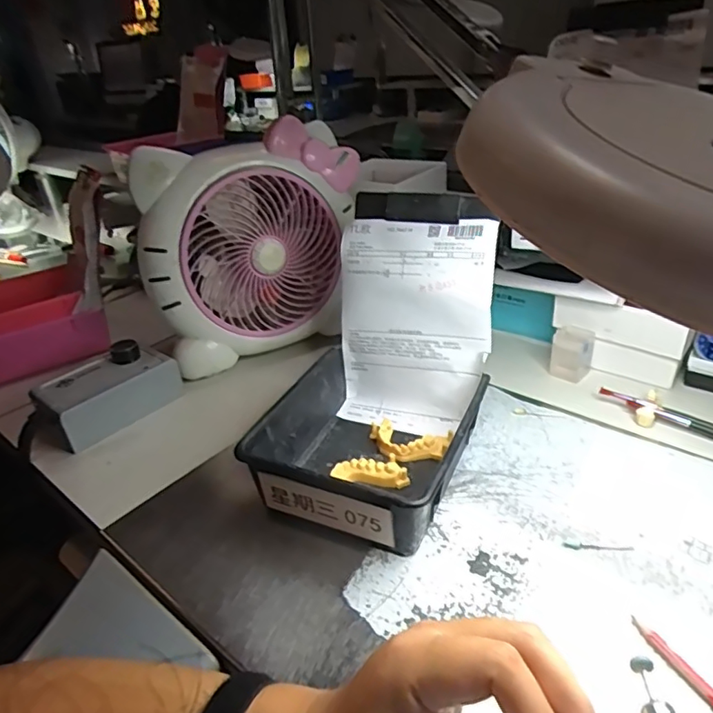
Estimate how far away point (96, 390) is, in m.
0.555
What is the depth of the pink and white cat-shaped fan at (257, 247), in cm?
65.2
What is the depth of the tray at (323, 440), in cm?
47.2
